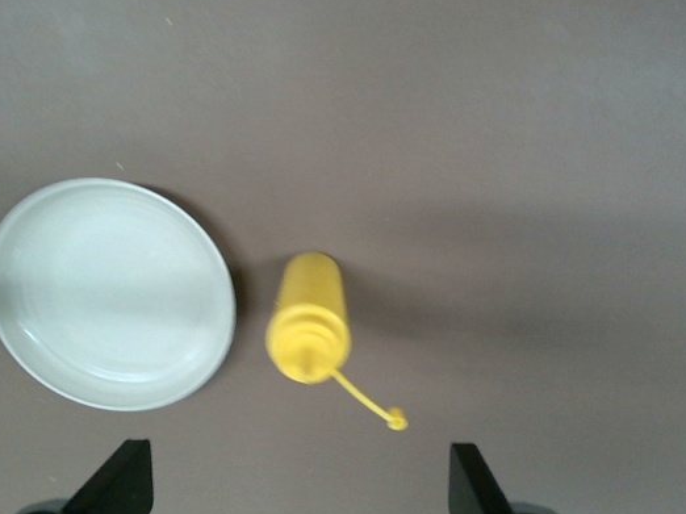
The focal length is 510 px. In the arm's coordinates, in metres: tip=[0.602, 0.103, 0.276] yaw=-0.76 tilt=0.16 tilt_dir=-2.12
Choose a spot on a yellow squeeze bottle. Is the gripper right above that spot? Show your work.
Yellow squeeze bottle: at (306, 316)
Spot straight below the gripper: (310, 302)
Offset right in the image ≈ -0.002 m
Offset up in the image ≈ -0.004 m
Image right, in the arm's axes = (cos(yaw), sin(yaw)) = (cos(-0.76), sin(-0.76)) = (0.725, -0.689)
Image up, in the arm's axes = (-sin(yaw), cos(yaw)) = (0.689, 0.725)
Move = offset right × image right + offset up × image up = -0.002 × (0.725, -0.689) + (-0.004) × (0.689, 0.725) = (-0.004, -0.002) m
Goal = tip + move = (0.602, 0.103) + (-0.004, -0.002) = (0.598, 0.101) m
Length of the move = √((-0.004)² + (-0.002)²) = 0.004 m
Lined up (within 0.02 m)? 0.004 < 0.02, so yes
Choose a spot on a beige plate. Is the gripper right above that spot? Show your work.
Beige plate: at (109, 291)
Spot straight below the gripper: (310, 302)
Offset right in the image ≈ -0.171 m
Offset up in the image ≈ -0.029 m (measured in the arm's xy plane; from this camera angle, the point appears above the landing spot)
Image right, in the arm's axes = (cos(yaw), sin(yaw)) = (cos(-0.76), sin(-0.76)) = (0.725, -0.689)
Image up, in the arm's axes = (-sin(yaw), cos(yaw)) = (0.689, 0.725)
Move = offset right × image right + offset up × image up = -0.171 × (0.725, -0.689) + (-0.029) × (0.689, 0.725) = (-0.144, 0.097) m
Goal = tip + move = (0.602, 0.103) + (-0.144, 0.097) = (0.458, 0.200) m
Length of the move = √((-0.144)² + 0.097²) = 0.174 m
Lined up (within 0.02 m)? 0.174 ≥ 0.02, so no
